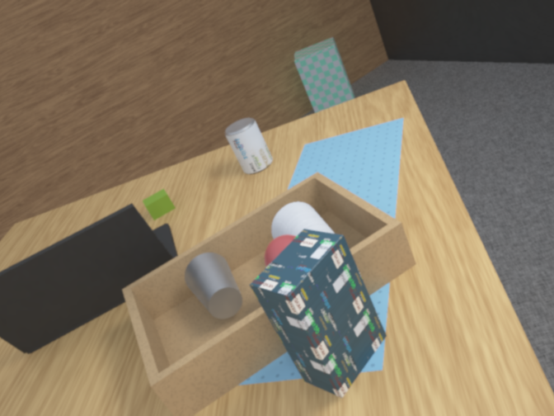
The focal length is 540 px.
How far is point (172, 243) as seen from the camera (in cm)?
109.8

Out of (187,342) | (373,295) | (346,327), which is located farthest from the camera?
(187,342)

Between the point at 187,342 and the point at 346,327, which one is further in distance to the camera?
the point at 187,342

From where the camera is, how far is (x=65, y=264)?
34.96 inches

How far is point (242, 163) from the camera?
1.24 metres

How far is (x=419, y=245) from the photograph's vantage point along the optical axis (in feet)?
2.60

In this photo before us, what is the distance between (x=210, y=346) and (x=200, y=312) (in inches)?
7.92

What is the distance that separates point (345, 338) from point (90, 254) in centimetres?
47.6

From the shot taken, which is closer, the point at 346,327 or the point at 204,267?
the point at 346,327

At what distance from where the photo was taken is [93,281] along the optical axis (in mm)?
938

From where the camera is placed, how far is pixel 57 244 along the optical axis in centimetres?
85.7

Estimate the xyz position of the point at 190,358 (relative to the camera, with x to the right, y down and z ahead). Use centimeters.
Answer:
(-10.7, 18.5, 67.4)

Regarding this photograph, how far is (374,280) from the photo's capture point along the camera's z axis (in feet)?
2.43

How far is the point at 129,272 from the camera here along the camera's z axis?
959 mm

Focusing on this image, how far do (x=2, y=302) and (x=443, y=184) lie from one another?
0.74 metres

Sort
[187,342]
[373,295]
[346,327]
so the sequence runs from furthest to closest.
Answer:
[187,342]
[373,295]
[346,327]

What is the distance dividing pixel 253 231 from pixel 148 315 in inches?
8.55

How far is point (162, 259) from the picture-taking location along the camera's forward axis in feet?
3.19

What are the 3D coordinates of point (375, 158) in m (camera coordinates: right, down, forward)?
(0.196, -0.099, 1.072)

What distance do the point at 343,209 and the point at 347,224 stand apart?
0.04 metres

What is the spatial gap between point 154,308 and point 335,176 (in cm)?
42.7

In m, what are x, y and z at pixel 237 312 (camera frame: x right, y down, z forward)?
(-0.059, 0.159, 0.835)
